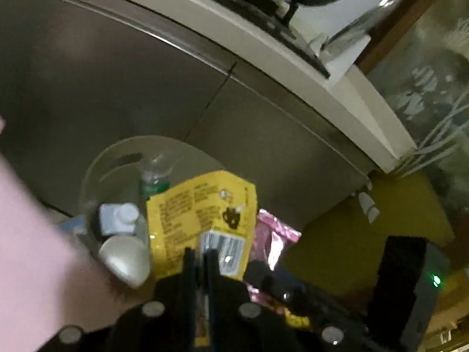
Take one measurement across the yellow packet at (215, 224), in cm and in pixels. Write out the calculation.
True size ~ 5.9 cm
Opposite edges: (148, 224), (255, 225)
Size in pixels = sqrt((255 - 148)**2 + (225 - 224)**2) = 107 px
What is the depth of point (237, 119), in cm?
44.7
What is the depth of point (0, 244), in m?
0.150
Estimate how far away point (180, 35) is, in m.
0.351
